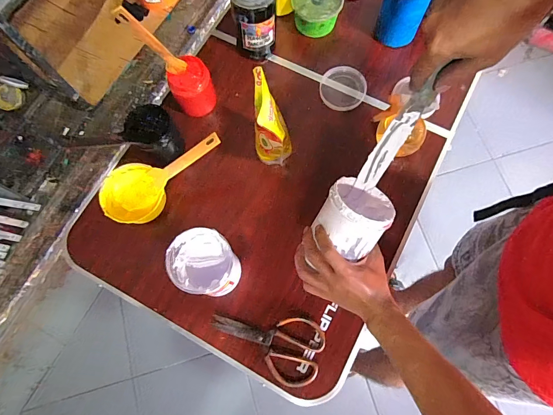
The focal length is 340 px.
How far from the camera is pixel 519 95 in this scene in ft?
4.91

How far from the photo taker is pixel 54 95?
1.44 metres

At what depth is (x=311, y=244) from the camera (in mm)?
498

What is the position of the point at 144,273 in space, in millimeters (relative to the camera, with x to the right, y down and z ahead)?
(-245, 123, 626)

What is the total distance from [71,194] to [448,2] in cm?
138.0

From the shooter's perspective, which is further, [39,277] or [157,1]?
[157,1]

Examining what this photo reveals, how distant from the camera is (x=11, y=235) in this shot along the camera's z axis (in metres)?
1.20

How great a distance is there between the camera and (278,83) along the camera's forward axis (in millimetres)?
743

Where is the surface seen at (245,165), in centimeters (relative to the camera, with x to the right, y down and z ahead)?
(-6.5, -8.9, 71.5)

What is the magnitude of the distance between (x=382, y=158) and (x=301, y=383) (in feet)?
1.31

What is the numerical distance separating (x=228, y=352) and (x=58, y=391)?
1.02 metres

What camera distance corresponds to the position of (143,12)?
58.83 inches

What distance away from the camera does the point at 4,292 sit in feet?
3.97

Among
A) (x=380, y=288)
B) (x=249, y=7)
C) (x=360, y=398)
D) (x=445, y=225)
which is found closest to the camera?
(x=380, y=288)

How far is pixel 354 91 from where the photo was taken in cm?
73.9

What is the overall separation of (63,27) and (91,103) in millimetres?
434

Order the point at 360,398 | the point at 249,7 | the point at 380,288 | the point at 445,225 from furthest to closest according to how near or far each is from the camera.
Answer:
the point at 445,225 > the point at 360,398 > the point at 249,7 > the point at 380,288

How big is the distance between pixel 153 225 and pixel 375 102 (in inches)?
20.84

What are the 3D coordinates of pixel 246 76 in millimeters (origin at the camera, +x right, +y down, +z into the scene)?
(-68, -295, 758)

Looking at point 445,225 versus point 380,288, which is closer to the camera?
point 380,288

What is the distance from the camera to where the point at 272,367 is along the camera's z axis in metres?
0.58

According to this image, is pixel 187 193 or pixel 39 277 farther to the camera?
pixel 39 277

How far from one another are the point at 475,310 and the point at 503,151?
1178 mm
